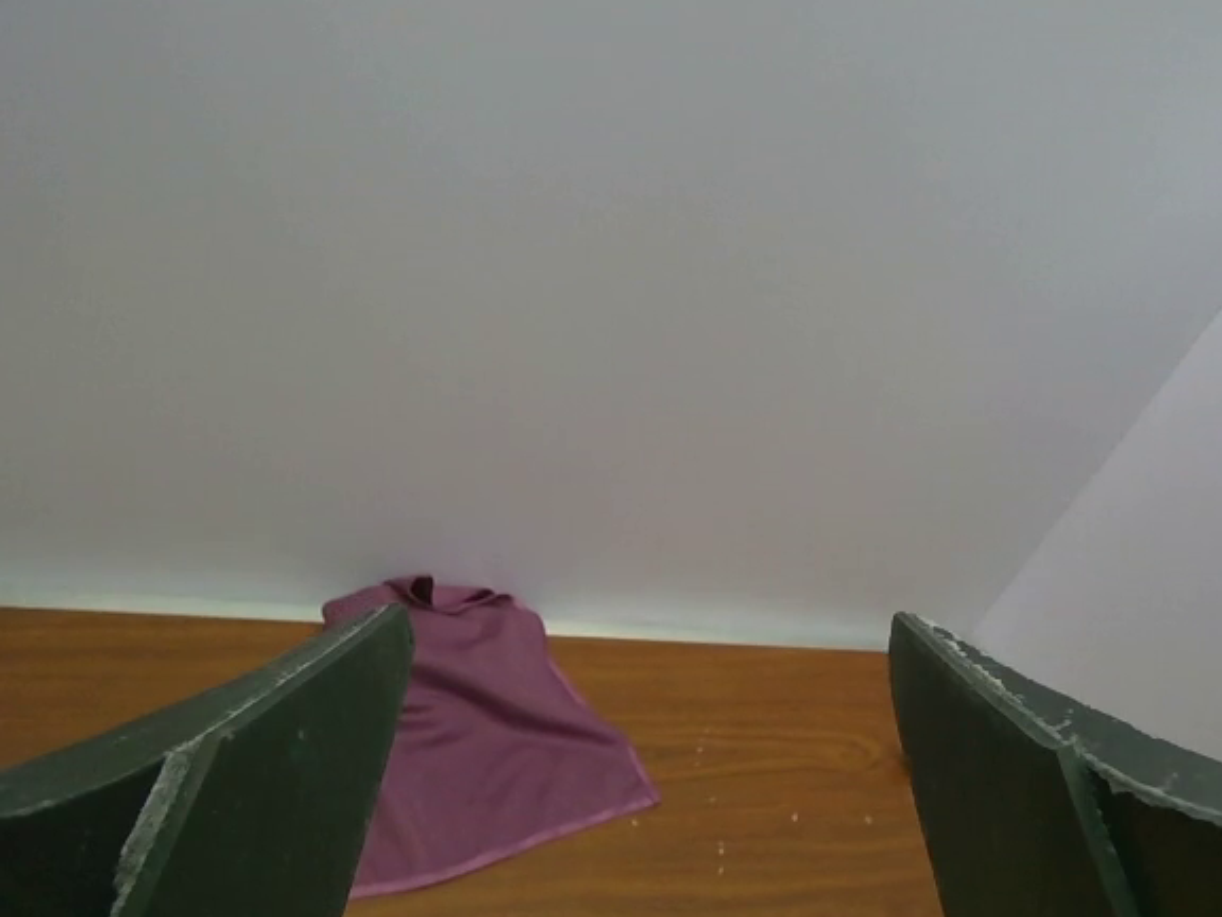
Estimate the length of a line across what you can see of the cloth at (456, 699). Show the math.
True size ≈ 26.5 cm
Endpoints: (416, 578), (508, 854)
Size in pixels = √((508 − 416)² + (854 − 578)²) = 291 px
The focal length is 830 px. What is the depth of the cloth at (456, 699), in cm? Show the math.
Depth = focal length × true size / size in pixels = 830 × 26.5 / 291 = 75.6 cm
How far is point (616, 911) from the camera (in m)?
0.65
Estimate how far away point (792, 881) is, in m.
0.74
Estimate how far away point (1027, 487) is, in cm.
99.5
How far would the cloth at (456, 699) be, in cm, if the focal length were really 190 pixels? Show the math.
Depth = focal length × true size / size in pixels = 190 × 26.5 / 291 = 17.3 cm
